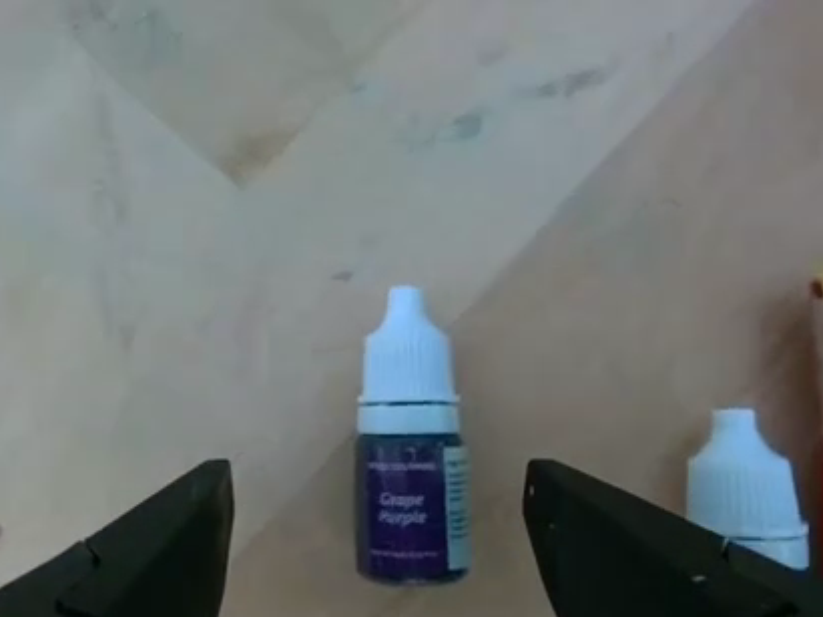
end effector centering move for the small bottle seen at (412, 455): Right by 0.5 cm, then up by 0.7 cm.
lens-to-small bottle seen at (412, 455) distance: 10.4 cm.
